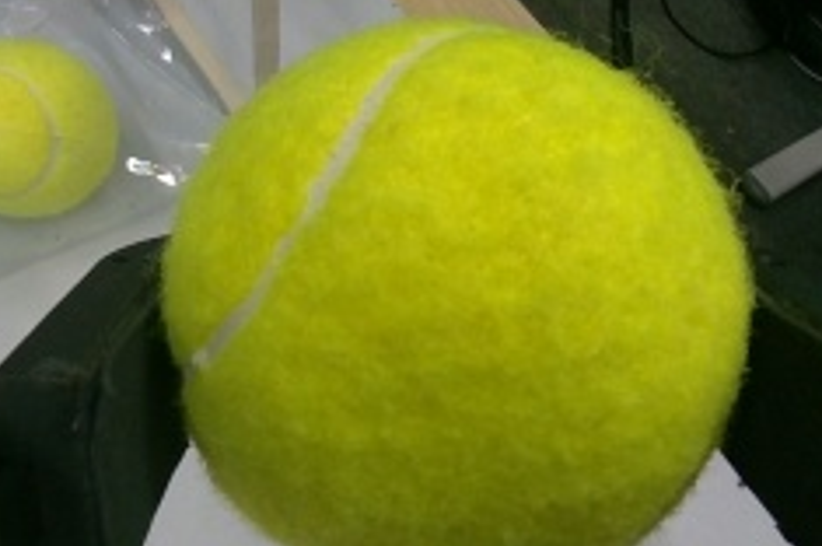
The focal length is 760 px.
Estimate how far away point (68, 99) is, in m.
0.271
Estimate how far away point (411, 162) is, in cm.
6.7
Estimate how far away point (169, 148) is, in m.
0.343
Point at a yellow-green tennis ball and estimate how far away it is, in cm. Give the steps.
Position in the image: (19, 113)
Edge pixels: (22, 40), (22, 215)
Size in pixels = 215 − 40 = 175 px
Actual size ≈ 6.3 cm
Depth = focal length × actual size ÷ size in pixels = 760 × 6.3 ÷ 175 = 27.4 cm
